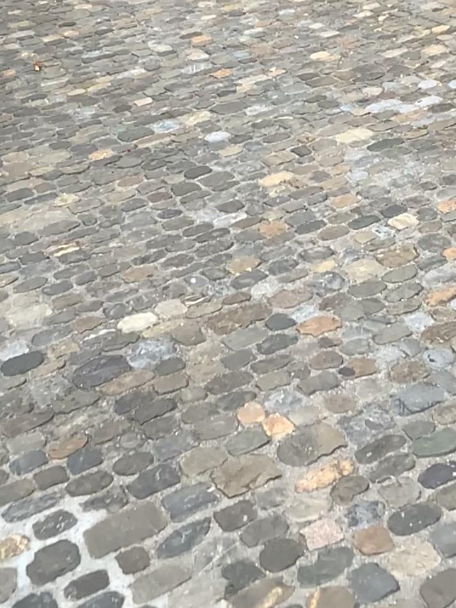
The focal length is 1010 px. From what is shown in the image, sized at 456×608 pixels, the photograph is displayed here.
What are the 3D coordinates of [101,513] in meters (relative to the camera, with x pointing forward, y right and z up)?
(2.26, -0.26, -0.44)

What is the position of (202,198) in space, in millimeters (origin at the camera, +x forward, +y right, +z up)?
(3539, -91, 367)

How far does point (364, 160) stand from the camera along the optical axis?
3.69 metres

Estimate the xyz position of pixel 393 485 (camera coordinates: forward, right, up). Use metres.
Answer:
(2.24, 0.36, -0.39)

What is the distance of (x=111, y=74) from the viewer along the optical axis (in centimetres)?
475

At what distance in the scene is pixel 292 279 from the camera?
3024 mm

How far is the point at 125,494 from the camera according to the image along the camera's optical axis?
230cm

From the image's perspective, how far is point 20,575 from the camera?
2126mm

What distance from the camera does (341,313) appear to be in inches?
112

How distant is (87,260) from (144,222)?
283mm

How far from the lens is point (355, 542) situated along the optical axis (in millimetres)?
2112

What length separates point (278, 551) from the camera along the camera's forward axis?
2.12 m

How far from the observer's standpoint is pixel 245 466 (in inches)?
92.4
